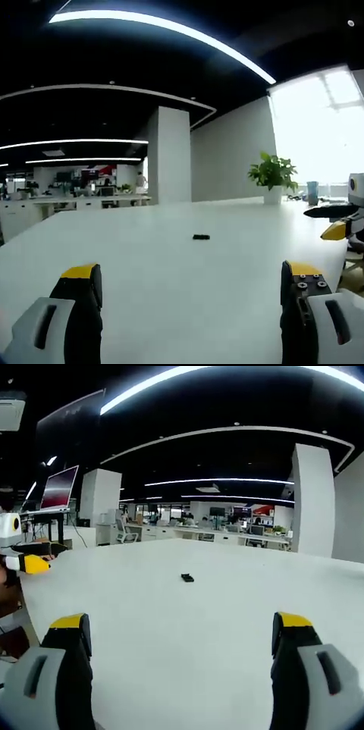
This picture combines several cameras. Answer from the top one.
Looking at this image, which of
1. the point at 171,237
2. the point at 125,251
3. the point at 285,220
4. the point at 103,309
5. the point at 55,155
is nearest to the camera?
the point at 103,309

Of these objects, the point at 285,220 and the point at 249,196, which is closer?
the point at 285,220

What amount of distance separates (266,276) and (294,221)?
1.265 ft

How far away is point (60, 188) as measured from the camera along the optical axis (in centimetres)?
306.8

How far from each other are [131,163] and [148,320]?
531.6 cm

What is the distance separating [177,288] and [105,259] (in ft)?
0.499

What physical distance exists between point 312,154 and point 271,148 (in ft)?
2.166

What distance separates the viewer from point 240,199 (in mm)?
1387

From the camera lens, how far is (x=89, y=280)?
72mm

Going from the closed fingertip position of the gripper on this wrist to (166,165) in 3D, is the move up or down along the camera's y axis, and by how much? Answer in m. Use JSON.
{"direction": "up", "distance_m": 0.314}

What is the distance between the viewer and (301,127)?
1774 millimetres

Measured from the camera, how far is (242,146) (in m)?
2.582

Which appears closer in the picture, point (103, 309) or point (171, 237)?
point (103, 309)

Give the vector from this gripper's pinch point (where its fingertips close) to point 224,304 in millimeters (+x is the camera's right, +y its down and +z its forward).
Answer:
(42, 71, 8)

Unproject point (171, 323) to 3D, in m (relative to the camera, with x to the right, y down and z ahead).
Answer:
(-0.011, 0.129, 0.105)

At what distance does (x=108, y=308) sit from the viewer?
0.379 ft

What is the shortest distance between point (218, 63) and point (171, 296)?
101.01 inches

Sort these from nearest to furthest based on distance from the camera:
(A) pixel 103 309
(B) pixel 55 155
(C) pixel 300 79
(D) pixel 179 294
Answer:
(A) pixel 103 309 < (D) pixel 179 294 < (C) pixel 300 79 < (B) pixel 55 155

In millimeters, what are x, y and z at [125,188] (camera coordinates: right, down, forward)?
(-1417, 169, 3865)

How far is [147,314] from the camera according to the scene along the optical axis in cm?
11.6

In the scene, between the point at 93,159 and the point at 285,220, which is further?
the point at 93,159

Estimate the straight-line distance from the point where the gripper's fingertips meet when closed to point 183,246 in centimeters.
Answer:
21.2

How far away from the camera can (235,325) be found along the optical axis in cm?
9.4

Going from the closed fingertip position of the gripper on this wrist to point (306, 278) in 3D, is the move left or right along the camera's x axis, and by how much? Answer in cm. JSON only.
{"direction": "right", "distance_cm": 7.4}

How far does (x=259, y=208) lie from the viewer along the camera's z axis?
2.614ft

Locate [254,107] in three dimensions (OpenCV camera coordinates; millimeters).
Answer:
(1221, -1298, 2345)

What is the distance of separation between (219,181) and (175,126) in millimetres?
1317
